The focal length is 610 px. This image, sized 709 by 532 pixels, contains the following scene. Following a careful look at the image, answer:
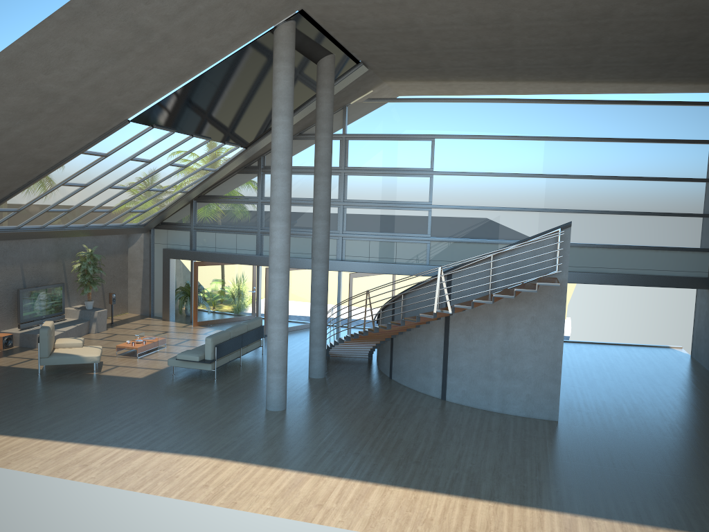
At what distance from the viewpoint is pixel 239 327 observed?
1424 cm

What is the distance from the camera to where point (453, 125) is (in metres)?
16.3

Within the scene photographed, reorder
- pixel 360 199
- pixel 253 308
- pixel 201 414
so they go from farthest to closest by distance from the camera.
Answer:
1. pixel 253 308
2. pixel 360 199
3. pixel 201 414

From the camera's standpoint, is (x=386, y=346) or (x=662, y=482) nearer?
(x=662, y=482)

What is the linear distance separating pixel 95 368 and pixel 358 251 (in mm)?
7368

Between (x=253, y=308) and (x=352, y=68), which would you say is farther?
(x=253, y=308)

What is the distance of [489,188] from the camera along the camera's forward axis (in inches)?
642

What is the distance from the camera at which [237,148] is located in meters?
15.9

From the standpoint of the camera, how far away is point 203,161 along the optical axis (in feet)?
51.6

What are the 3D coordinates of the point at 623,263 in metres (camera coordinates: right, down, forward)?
(7.06, -0.06, 16.12)

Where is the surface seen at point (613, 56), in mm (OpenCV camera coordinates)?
(5483, -4429, 12983)

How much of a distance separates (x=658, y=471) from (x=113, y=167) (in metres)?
11.9

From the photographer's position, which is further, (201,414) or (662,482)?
(201,414)

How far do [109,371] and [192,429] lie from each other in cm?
423

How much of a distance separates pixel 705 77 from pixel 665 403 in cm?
787

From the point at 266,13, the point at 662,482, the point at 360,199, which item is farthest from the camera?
the point at 360,199

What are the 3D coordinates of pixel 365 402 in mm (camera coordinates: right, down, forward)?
(222, 2645, 11935)

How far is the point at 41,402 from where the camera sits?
11.3 meters

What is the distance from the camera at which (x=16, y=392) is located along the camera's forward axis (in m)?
11.8

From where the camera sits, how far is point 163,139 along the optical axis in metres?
13.1

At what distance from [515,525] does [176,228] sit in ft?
48.1

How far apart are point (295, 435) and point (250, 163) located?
9.93 m

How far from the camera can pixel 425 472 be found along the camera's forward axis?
8.82 m
